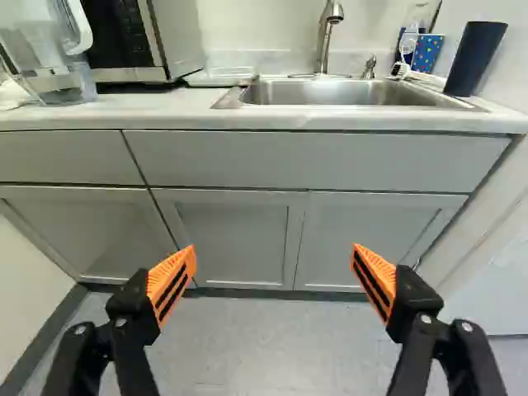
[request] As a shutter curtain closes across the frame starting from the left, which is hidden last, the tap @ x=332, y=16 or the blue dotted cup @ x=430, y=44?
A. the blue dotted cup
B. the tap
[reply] A. the blue dotted cup
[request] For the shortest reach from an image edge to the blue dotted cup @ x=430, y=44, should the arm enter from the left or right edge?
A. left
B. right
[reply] B. right
